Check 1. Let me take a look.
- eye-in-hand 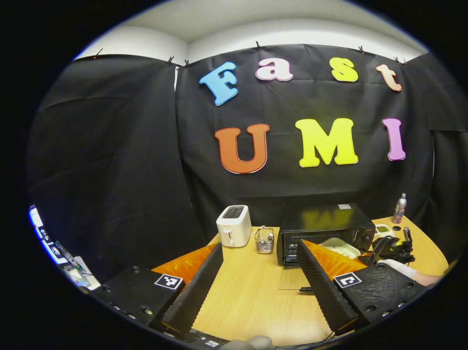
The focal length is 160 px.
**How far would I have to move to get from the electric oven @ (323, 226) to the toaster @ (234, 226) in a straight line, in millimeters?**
distance from the electric oven @ (323, 226) to the toaster @ (234, 226) is roughly 338 mm

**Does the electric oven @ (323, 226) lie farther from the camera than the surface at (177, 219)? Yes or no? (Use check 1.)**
no

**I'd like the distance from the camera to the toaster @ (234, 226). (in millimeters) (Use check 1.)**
The depth of the toaster @ (234, 226) is 589 mm.

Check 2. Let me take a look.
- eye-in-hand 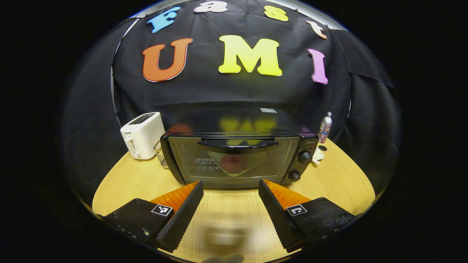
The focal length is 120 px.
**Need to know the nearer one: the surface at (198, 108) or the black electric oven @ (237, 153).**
Out of the surface at (198, 108) and the black electric oven @ (237, 153), closest to the camera is the black electric oven @ (237, 153).

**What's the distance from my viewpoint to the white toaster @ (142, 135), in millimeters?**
The white toaster @ (142, 135) is at a depth of 311 mm.

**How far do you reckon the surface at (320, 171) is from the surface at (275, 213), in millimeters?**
Measured point to point, the surface at (320, 171) and the surface at (275, 213) are 360 mm apart.

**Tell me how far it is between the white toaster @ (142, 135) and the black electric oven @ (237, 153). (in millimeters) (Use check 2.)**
Measured point to point, the white toaster @ (142, 135) and the black electric oven @ (237, 153) are 342 mm apart.

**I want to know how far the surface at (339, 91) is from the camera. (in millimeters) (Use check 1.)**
From where the picture was taken, the surface at (339, 91) is about 607 mm away.

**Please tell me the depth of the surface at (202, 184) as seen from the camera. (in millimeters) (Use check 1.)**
The range from the camera to the surface at (202, 184) is 937 mm.

